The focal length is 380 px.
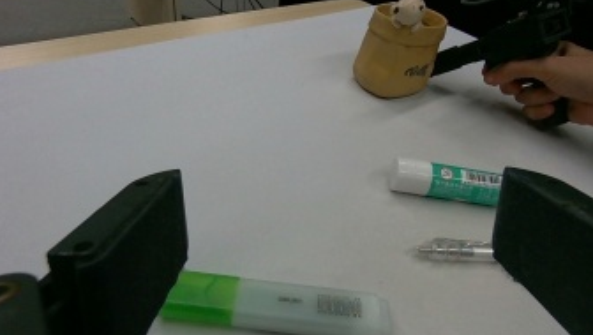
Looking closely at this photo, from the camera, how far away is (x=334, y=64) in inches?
17.55

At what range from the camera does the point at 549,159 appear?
34.9 centimetres

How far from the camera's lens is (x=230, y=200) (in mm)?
266

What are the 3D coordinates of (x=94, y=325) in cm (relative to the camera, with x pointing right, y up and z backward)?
(-3.3, -2.6, -6.4)

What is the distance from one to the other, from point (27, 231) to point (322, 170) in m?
0.195

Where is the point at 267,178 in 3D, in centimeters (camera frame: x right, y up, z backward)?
(-2.1, -0.8, -28.6)

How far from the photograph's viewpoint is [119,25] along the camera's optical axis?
205.8 centimetres

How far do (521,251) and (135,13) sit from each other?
2.312 metres

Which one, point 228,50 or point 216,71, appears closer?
point 216,71

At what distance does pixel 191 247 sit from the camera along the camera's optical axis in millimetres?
233

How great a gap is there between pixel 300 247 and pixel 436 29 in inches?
10.08

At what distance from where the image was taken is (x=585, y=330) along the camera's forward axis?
7.4cm

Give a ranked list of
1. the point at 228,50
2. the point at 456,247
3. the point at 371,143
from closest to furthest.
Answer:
1. the point at 456,247
2. the point at 371,143
3. the point at 228,50

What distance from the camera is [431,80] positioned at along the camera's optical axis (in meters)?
0.449

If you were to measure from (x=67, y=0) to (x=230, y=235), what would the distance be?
2549 mm

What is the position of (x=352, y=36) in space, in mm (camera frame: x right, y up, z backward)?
(77, 182, -524)

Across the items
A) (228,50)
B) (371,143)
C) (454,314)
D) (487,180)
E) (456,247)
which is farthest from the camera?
(228,50)

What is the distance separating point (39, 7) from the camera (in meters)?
2.104

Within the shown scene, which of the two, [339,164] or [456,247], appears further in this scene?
[339,164]

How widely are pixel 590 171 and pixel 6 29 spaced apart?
7.766ft

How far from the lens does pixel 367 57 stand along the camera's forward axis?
39.2cm

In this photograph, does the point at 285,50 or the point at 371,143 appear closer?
the point at 371,143

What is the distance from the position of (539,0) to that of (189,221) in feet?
1.144
